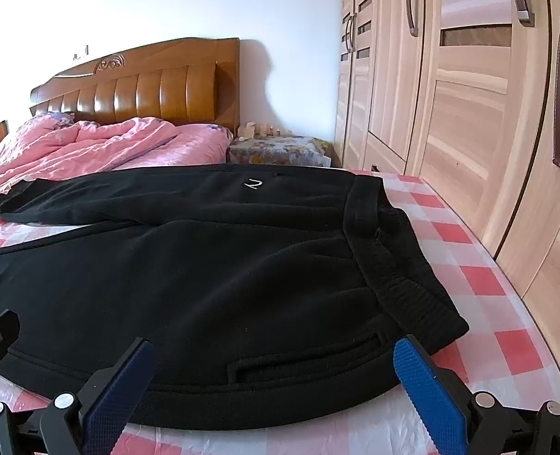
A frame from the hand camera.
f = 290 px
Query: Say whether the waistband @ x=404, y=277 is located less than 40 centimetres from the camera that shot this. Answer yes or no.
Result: yes
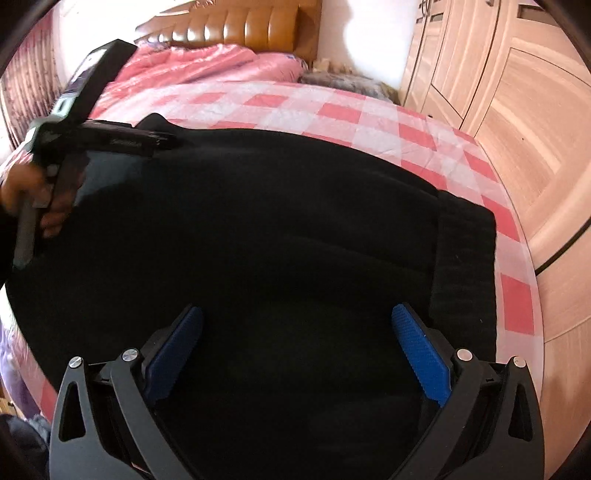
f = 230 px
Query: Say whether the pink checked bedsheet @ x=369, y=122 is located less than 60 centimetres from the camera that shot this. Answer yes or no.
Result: yes
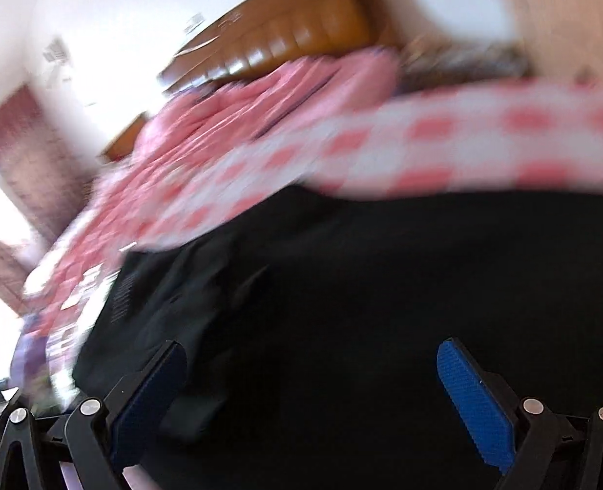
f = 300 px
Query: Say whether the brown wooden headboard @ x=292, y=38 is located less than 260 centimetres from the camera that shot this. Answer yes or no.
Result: yes
